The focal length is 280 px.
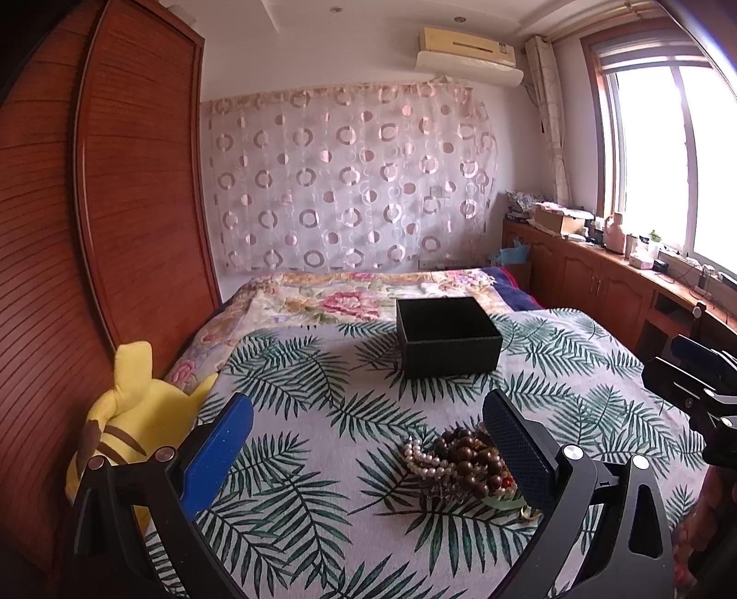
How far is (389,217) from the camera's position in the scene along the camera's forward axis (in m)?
2.10

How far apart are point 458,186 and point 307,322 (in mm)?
1662

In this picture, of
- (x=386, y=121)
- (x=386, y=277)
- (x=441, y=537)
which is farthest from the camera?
(x=386, y=121)

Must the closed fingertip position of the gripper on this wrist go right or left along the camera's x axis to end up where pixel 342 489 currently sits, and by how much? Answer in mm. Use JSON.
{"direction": "left", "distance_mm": 23}

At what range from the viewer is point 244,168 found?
1824 millimetres

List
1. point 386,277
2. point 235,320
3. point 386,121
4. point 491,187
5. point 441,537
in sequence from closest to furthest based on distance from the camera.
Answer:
point 441,537 → point 235,320 → point 386,277 → point 386,121 → point 491,187

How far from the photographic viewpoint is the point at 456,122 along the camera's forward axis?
5.764 ft

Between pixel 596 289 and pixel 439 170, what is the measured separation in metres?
1.42

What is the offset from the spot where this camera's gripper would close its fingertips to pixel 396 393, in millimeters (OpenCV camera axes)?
(35, 63, 207)

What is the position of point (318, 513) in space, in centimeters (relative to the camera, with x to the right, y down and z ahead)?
(-4.3, 17.2, 19.7)

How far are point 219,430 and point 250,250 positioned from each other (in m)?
2.29

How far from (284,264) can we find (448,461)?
2.17 meters

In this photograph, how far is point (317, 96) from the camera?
163.2 centimetres

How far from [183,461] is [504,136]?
260.7 centimetres

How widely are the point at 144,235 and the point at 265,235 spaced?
141.3 centimetres

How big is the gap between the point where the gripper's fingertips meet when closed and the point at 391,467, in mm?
159

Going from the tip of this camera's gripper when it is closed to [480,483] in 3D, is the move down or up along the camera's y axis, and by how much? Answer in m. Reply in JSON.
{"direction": "down", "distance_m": 0.105}

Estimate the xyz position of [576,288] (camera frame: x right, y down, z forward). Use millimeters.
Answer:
(1265, -153, 1377)

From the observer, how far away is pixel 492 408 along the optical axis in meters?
0.10

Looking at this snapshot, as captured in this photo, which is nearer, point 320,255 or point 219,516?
point 219,516

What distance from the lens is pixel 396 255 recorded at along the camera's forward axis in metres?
2.24

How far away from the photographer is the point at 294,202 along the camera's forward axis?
6.525ft

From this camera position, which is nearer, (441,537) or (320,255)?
(441,537)

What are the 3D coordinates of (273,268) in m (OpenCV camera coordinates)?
(-0.771, -0.365, 2.197)

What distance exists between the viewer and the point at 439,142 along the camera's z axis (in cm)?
183.7

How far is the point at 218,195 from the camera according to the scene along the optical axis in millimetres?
1883

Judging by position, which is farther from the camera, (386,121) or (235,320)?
(386,121)
